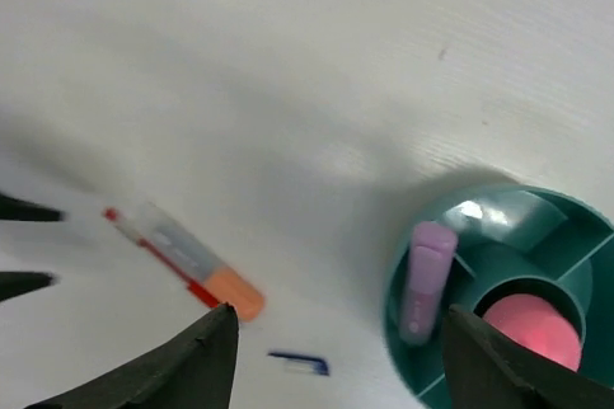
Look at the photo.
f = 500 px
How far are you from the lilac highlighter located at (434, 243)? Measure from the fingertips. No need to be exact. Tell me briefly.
Approximately 0.12 meters.

